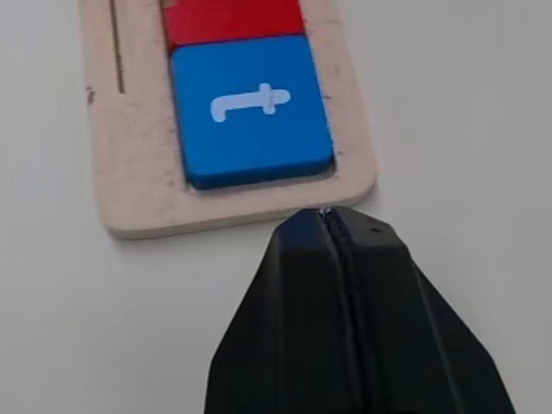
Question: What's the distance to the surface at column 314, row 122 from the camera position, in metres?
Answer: 0.139 metres

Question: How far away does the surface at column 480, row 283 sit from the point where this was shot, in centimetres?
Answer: 14.6 centimetres

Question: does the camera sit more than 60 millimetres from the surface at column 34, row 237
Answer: yes

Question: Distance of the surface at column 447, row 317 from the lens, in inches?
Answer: 2.9 inches

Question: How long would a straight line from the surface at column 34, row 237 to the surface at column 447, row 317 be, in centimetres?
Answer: 9.7 centimetres

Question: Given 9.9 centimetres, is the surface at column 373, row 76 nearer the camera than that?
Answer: no

